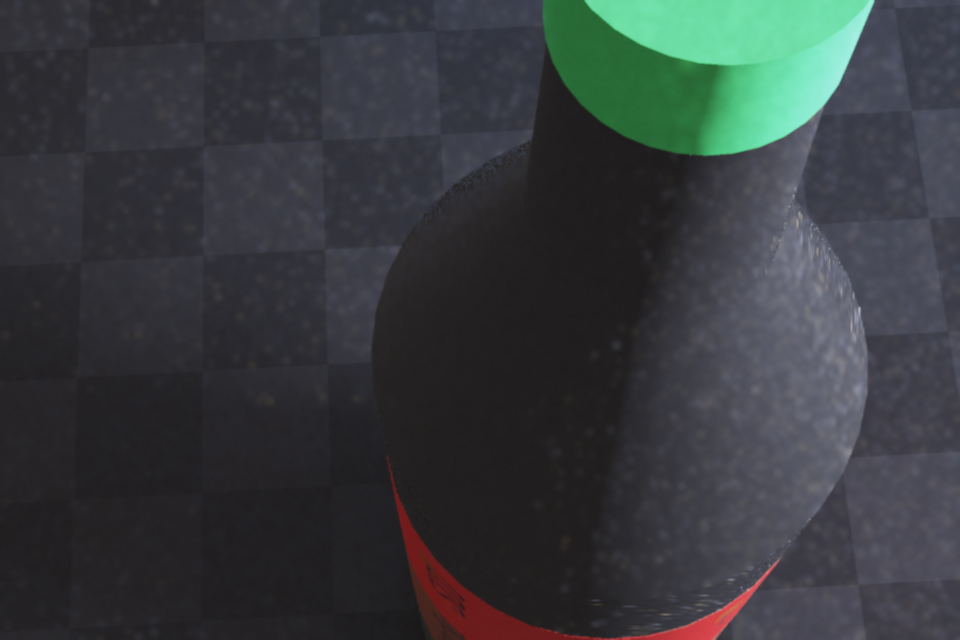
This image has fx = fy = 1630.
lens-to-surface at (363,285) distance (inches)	17.8
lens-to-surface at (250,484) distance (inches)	17.1
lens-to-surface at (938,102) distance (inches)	18.6
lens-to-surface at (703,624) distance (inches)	11.0
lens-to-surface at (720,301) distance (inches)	7.5
